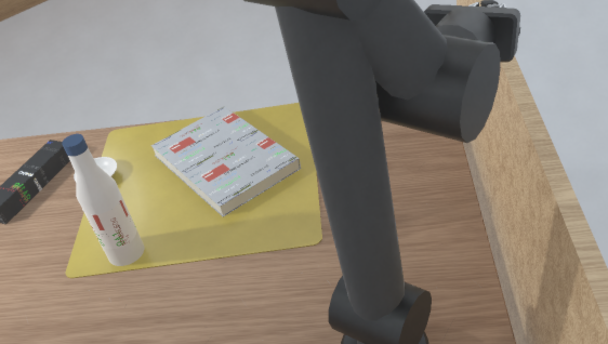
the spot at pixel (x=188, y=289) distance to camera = 97.9 cm
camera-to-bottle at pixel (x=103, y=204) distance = 95.5 cm
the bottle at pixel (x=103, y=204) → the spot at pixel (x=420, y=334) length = 49.4 cm
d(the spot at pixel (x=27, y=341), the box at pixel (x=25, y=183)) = 34.6 cm
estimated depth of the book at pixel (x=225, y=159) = 116.8 cm
